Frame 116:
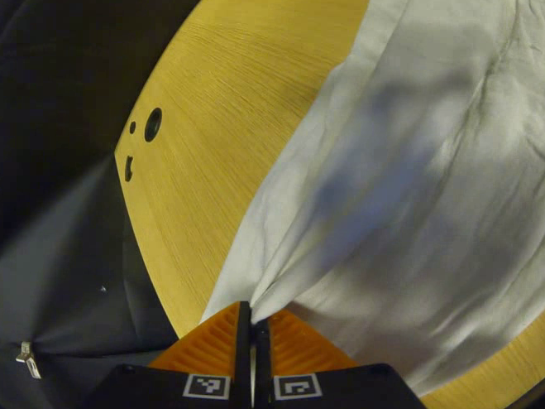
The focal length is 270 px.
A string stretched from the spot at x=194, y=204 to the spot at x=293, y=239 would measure 13.8 cm.
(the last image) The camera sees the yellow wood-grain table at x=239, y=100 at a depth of 21.7 cm.
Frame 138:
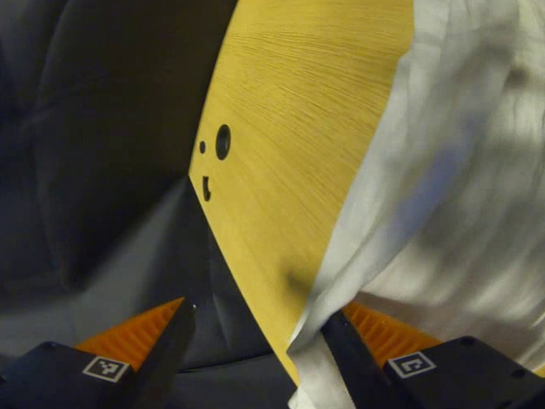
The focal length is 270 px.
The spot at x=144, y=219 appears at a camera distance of 49.9 cm.
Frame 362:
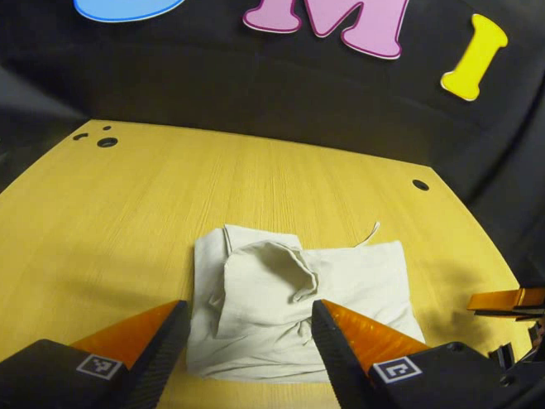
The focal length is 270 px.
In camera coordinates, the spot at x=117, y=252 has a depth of 31.1 cm.
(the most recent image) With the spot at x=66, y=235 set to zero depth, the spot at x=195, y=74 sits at 17.9 cm.
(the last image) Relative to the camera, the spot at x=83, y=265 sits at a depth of 27.8 cm.
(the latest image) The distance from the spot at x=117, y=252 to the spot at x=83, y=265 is 5.4 cm.
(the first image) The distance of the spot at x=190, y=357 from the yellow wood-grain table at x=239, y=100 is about 21.8 cm.
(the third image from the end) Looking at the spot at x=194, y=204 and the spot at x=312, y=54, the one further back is the spot at x=194, y=204.
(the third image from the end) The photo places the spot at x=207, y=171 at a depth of 23.8 cm.
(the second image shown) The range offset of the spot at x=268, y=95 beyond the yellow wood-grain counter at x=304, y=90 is 5.0 cm.
